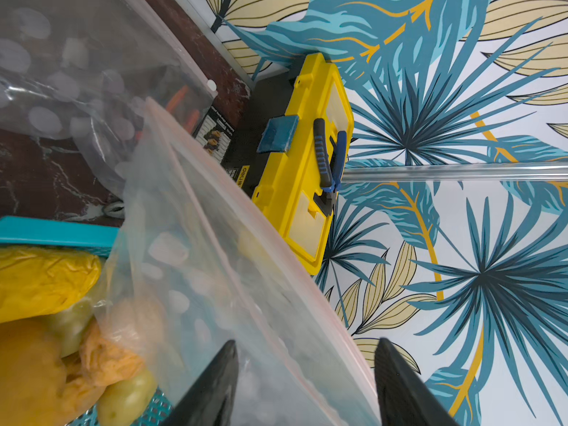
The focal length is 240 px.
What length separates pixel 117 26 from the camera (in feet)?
1.040

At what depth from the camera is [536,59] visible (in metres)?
0.346

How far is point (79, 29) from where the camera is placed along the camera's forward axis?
0.290 metres

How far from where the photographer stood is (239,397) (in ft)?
0.538

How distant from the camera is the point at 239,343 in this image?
0.509 feet

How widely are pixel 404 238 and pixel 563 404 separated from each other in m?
0.421

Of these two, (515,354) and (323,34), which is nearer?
(323,34)

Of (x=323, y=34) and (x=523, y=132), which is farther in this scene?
(x=523, y=132)

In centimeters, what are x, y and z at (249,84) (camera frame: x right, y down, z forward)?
(-7.0, -26.0, 53.0)

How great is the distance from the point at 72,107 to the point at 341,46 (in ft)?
1.292

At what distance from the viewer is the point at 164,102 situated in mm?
350

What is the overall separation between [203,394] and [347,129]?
19.56 inches

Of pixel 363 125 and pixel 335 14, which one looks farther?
pixel 363 125

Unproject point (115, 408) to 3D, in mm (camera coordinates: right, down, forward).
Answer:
(-183, 200, 288)

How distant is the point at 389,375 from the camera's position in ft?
0.250

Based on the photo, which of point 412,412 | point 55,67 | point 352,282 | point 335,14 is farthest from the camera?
point 352,282

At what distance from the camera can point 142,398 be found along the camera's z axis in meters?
0.300

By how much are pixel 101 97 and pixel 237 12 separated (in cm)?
25.3

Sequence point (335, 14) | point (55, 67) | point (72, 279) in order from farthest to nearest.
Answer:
point (335, 14)
point (55, 67)
point (72, 279)

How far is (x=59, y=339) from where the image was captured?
0.789ft

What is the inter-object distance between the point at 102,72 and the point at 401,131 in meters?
0.578

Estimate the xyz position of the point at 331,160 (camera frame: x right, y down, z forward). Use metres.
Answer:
(0.090, -0.091, 0.440)

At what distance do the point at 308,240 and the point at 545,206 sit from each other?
607 mm
